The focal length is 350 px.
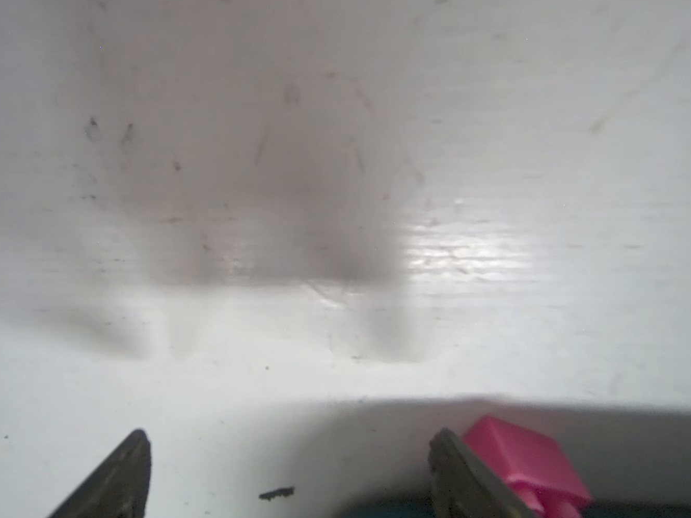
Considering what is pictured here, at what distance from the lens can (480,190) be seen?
3.38 inches

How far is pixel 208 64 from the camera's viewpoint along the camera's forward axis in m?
0.064

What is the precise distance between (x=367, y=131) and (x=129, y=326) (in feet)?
0.274

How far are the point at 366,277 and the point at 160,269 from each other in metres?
0.055

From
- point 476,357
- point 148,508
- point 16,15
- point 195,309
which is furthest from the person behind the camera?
point 148,508

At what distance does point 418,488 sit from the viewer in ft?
0.498

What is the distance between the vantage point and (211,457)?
0.429 feet

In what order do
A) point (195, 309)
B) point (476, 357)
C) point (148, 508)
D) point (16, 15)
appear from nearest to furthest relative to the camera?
point (16, 15)
point (195, 309)
point (476, 357)
point (148, 508)

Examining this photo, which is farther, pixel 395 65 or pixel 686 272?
pixel 686 272

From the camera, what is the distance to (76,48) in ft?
0.195

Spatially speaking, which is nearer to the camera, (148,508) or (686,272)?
(686,272)

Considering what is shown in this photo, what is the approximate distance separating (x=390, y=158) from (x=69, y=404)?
12.8cm

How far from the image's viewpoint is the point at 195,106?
68 mm

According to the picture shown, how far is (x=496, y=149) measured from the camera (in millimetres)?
81

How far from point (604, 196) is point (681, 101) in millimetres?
20

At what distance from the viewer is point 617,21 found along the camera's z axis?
7.1 centimetres

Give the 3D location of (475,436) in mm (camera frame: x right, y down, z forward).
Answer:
(44, 58, 133)

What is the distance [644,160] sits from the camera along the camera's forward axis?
0.086m

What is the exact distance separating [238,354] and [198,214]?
0.149 ft

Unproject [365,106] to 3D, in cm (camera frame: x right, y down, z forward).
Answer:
(0.4, -2.9, 7.3)

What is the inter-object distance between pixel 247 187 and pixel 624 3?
0.254 ft

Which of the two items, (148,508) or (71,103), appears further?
(148,508)

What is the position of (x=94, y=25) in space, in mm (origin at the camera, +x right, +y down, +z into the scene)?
(-47, -41, 58)
